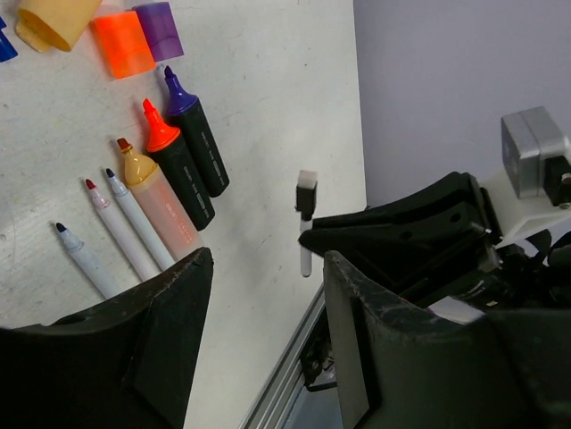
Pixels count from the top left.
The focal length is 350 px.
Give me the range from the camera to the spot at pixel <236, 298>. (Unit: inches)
Roughly 13.1 in from the viewpoint.
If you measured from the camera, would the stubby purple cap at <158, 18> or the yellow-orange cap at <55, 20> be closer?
The yellow-orange cap is the nearer one.
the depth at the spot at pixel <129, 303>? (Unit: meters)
The depth is 0.088 m.
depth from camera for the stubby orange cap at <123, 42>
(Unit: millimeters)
I'd estimate 188 mm.
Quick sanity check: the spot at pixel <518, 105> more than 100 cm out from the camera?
No.
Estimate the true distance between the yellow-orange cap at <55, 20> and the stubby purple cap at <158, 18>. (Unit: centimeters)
Approximately 6.6 cm.
